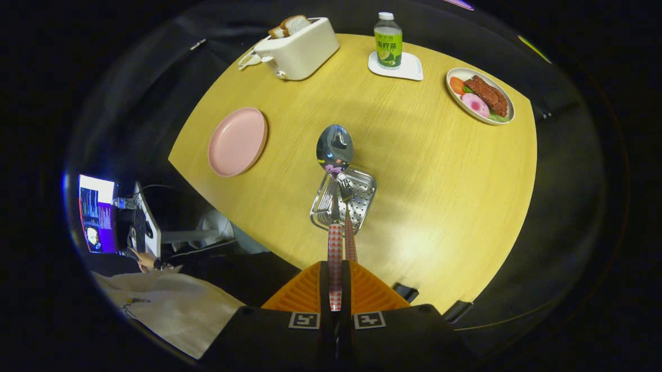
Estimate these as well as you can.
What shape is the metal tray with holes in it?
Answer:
It is roughly rectangular with rounded corners.
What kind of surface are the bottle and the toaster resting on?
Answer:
They are on a light yellowish table with a wood-grain look.
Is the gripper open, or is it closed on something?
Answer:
It looks closed around the patterned handle of a utensil.
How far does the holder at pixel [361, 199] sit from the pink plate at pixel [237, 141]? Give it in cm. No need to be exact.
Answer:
36 centimetres
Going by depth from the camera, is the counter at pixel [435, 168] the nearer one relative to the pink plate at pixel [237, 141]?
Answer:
yes
